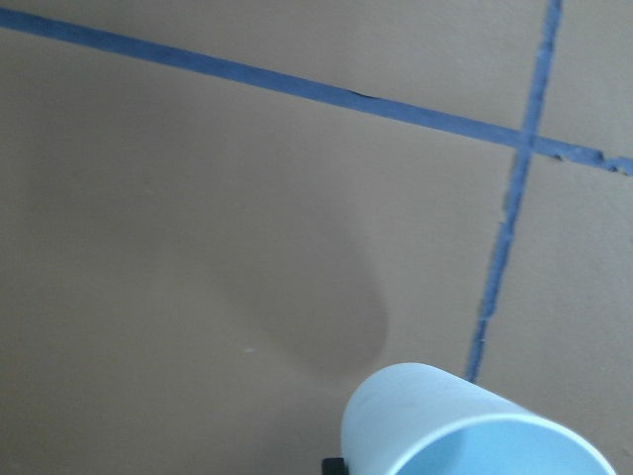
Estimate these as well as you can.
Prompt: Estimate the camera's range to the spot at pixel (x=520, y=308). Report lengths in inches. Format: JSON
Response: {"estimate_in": 10.4}

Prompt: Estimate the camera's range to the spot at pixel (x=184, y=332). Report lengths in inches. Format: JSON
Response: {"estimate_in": 9.6}

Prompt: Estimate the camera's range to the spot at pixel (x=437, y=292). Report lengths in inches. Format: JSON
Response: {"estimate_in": 10.2}

